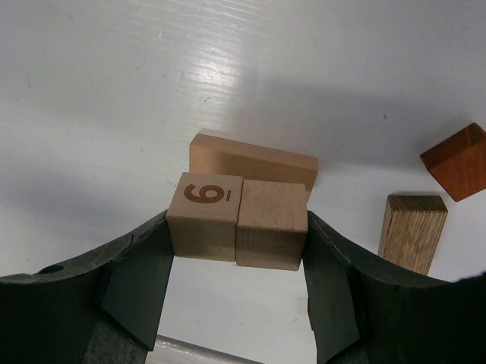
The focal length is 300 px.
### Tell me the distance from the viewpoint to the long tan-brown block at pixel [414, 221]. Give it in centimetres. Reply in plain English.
From where the picture was taken, the long tan-brown block at pixel [414, 221] is about 17.4 centimetres away.

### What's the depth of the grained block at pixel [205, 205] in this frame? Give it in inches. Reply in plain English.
Along the camera's viewing axis, the grained block at pixel [205, 205] is 5.2 inches out.

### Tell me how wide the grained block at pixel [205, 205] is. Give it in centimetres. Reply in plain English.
Side to side, the width of the grained block at pixel [205, 205] is about 3.0 centimetres.

